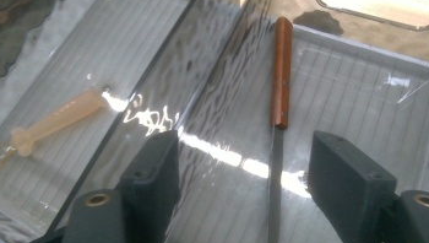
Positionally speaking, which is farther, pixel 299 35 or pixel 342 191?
pixel 299 35

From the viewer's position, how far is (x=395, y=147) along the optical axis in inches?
7.73

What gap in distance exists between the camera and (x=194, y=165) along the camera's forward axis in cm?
18.4

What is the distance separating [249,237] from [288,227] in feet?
0.094

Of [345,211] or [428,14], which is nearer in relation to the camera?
[345,211]

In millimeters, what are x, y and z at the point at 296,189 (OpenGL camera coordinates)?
(60, -50, -194)

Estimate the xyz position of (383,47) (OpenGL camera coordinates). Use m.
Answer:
(0.141, 0.062, -0.220)

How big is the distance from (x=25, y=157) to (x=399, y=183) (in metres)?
0.298

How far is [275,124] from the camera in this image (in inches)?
8.17

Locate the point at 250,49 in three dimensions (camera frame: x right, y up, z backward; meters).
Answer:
(0.029, 0.056, -0.210)

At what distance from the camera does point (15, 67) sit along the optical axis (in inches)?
9.38

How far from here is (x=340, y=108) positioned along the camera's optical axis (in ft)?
0.697

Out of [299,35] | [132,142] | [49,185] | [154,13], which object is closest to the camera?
[132,142]

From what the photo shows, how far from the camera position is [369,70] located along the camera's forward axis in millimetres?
221

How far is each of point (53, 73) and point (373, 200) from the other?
279 mm

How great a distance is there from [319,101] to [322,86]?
0.014m

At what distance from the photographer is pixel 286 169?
0.200m

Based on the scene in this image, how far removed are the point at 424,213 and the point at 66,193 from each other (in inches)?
9.05

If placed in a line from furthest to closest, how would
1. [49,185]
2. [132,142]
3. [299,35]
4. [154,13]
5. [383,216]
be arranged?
1. [154,13]
2. [299,35]
3. [49,185]
4. [132,142]
5. [383,216]

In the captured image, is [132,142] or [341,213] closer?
[341,213]

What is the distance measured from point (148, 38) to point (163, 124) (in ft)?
0.344

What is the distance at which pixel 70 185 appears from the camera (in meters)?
0.215

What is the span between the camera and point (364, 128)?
0.671 feet
